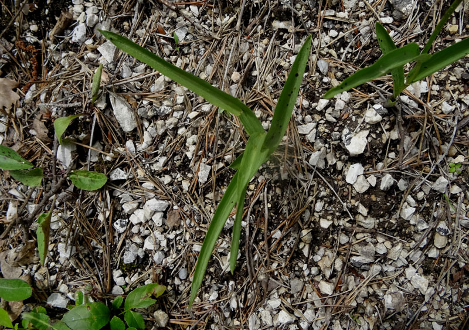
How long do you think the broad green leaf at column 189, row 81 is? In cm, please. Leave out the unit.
11.7
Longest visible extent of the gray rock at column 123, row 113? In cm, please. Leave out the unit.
3.3
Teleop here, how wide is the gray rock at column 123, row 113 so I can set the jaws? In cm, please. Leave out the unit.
1.4
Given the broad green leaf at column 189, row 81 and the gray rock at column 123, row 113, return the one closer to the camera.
broad green leaf
